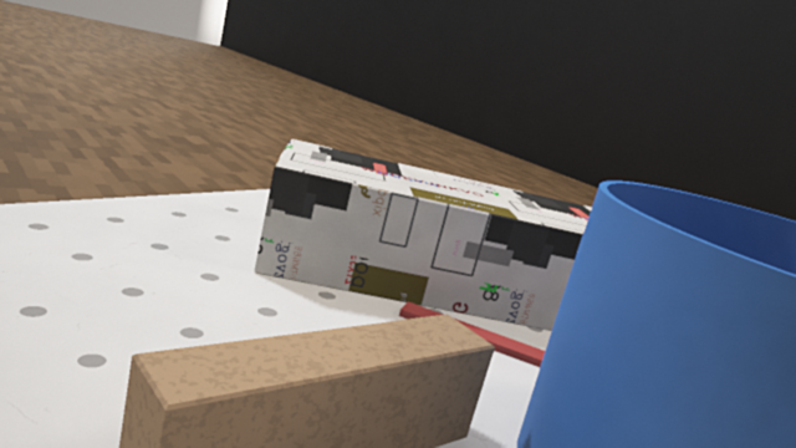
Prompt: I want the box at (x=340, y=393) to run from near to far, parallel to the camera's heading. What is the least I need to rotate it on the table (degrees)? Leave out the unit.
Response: 47

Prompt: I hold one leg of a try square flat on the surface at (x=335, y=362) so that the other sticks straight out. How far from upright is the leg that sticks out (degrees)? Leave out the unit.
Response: 0

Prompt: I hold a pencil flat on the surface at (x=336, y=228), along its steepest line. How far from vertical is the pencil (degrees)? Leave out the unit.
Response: 0

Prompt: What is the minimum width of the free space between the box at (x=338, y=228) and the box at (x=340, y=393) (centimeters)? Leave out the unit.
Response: 8.6

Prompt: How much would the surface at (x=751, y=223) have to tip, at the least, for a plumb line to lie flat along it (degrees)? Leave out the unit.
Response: 0

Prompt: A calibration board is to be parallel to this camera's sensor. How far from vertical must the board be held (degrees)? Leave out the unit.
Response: 15

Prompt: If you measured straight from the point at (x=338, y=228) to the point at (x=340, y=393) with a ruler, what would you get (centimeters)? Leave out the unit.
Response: 13.8

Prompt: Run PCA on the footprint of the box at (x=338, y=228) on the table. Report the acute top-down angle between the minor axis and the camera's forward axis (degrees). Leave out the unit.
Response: 4

